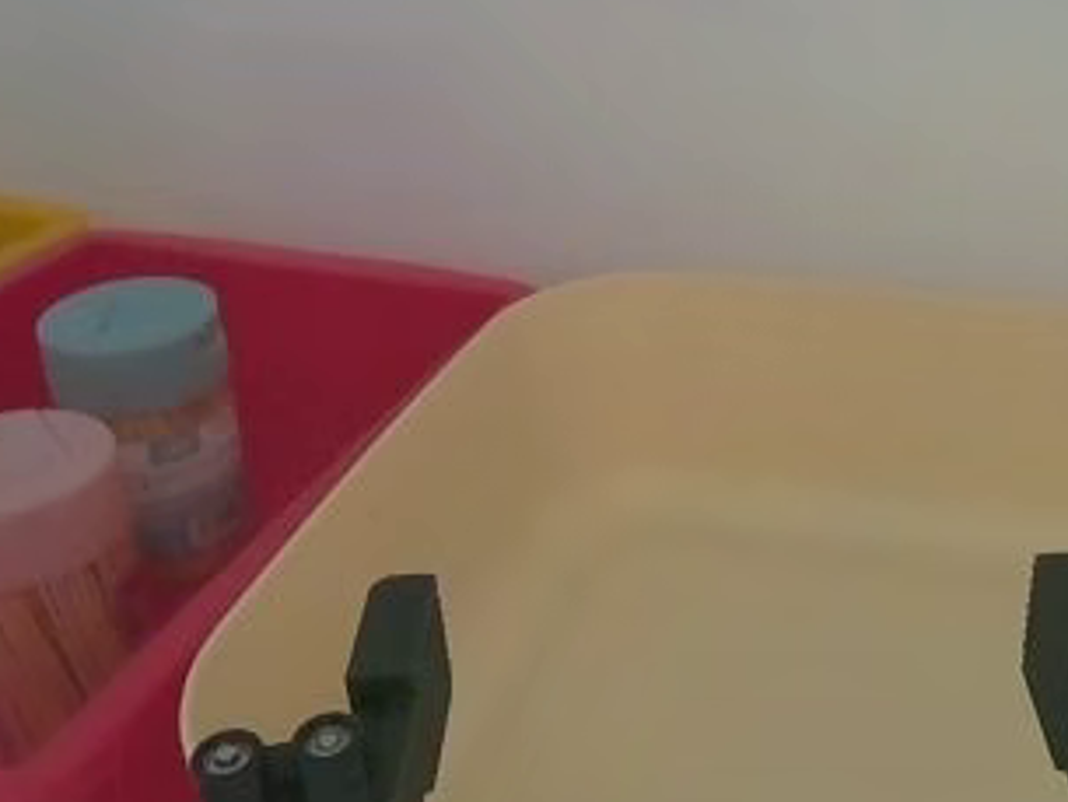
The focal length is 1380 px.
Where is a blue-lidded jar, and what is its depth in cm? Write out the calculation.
Location: (134, 351)
Endpoints: (117, 281), (190, 573)
Size in pixels = √((190 − 117)² + (573 − 281)²) = 301 px
True size ≈ 8.7 cm
Distance = focal length × true size ÷ size in pixels = 1380 × 8.7 ÷ 301 = 39.9 cm
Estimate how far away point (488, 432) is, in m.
0.393
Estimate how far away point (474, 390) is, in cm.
38.2
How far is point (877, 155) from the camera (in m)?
0.434
